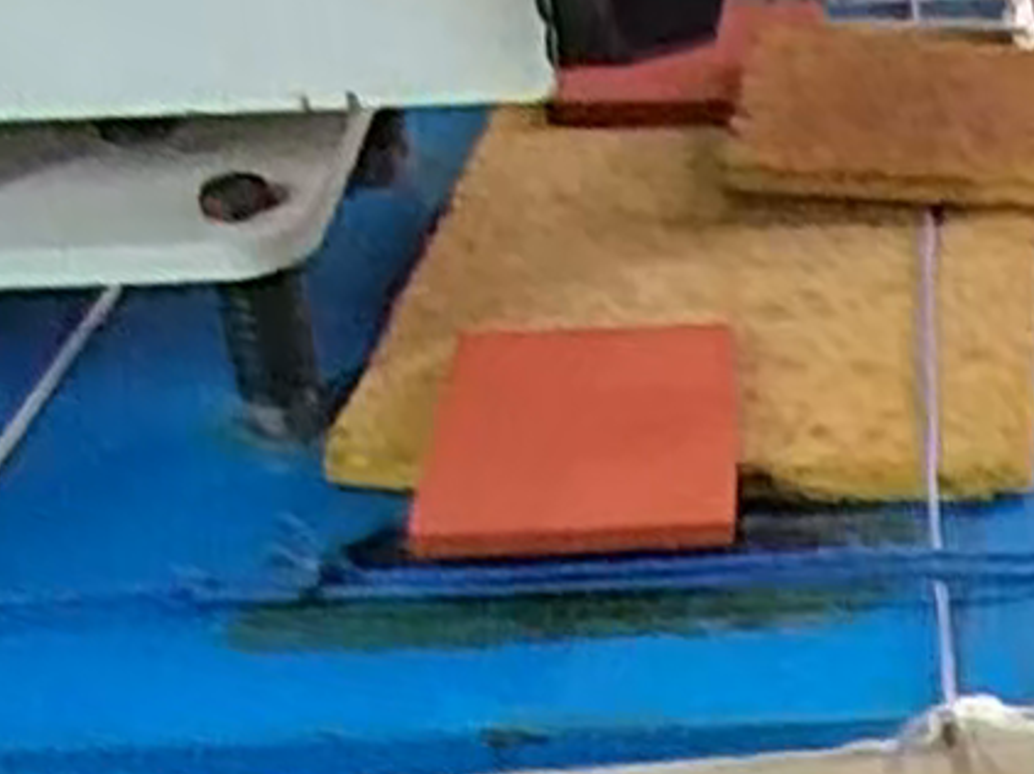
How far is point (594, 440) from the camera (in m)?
0.482
